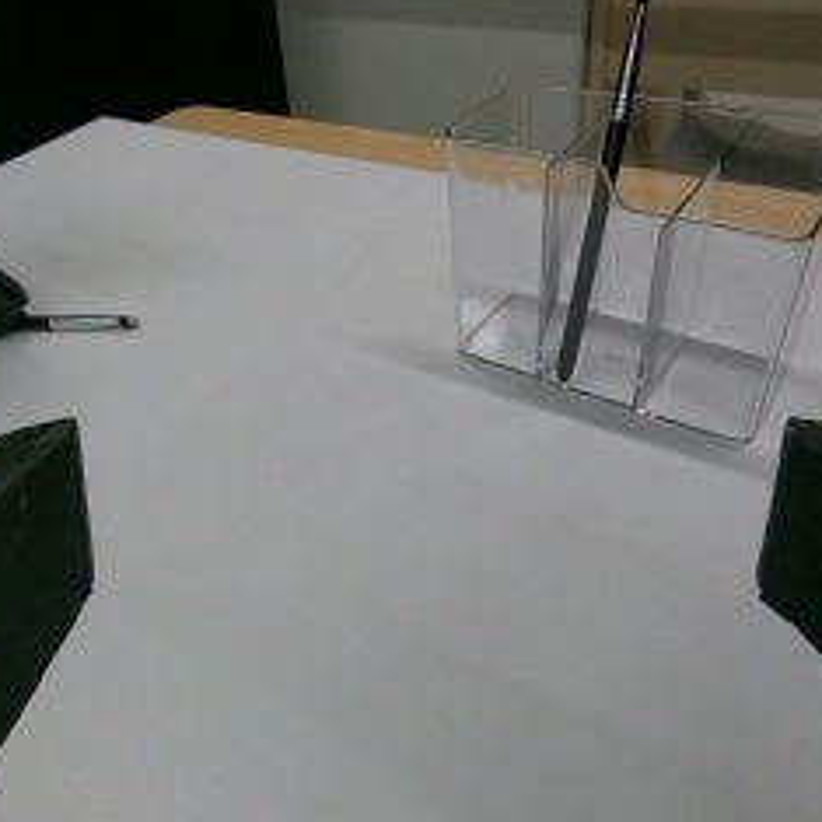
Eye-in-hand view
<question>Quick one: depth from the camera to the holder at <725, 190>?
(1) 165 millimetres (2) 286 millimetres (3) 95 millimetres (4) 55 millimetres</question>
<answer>(2)</answer>
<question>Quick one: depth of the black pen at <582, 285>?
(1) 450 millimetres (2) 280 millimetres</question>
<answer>(2)</answer>
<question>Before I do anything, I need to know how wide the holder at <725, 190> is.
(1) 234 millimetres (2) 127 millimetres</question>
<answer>(2)</answer>
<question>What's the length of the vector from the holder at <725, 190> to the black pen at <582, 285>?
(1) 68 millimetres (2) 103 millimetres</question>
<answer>(1)</answer>
